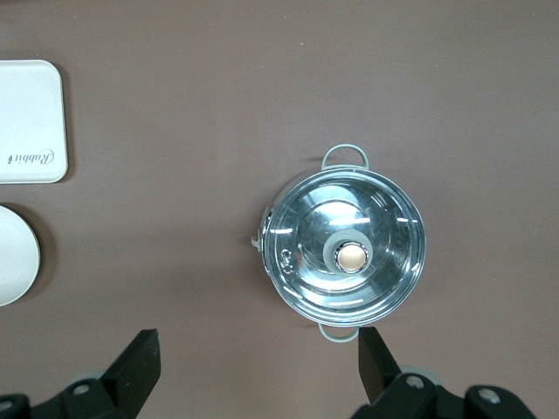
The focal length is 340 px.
<question>Give me the range from the camera to the spot at pixel 117,374. Reply in plain English.</question>
<answer>Close to 4 in.</answer>
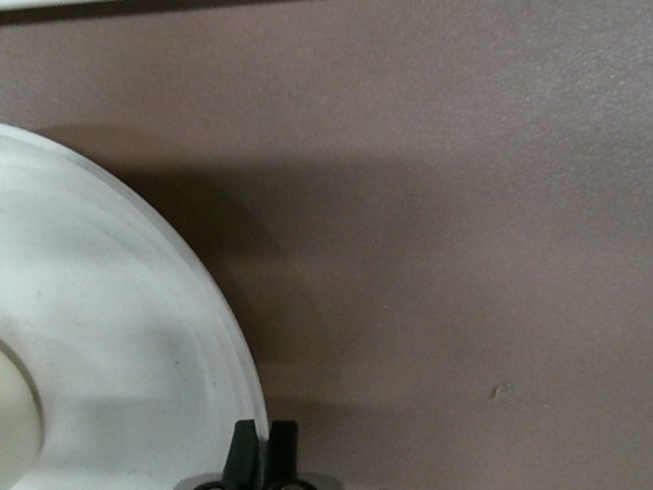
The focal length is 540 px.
<question>Give me the range from the camera to the spot at pixel 410,47. Reply in plain English.</question>
<answer>Close to 6 in.</answer>
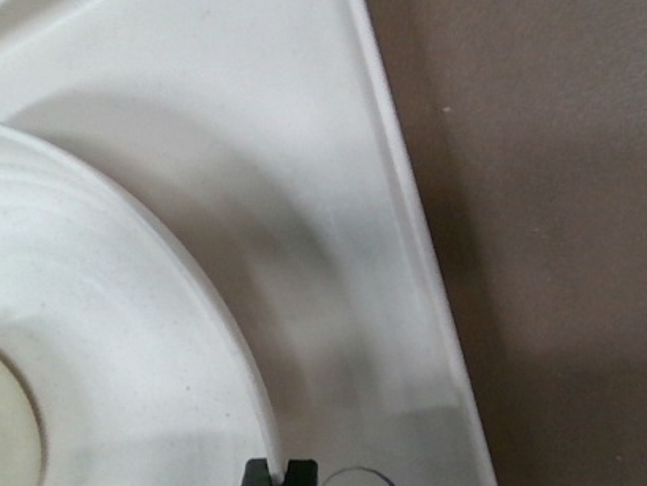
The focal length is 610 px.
<question>Give me the range from the camera to the spot at pixel 166,432. Reply in plain English.</question>
<answer>Close to 7 in.</answer>
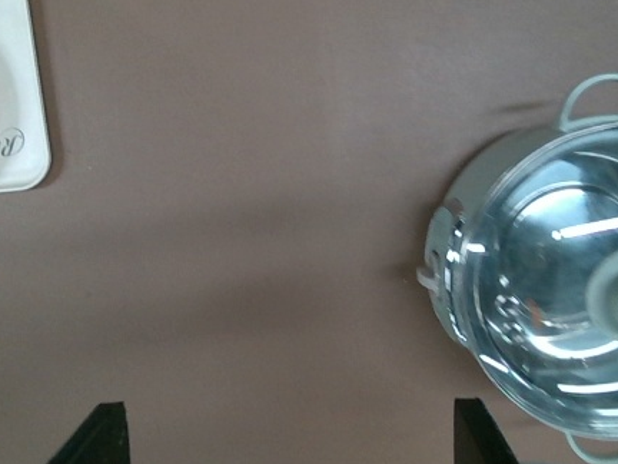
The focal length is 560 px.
<question>Give me the range from the camera to the spot at pixel 136,148. Reply in plain English.</question>
<answer>Close to 22 in.</answer>
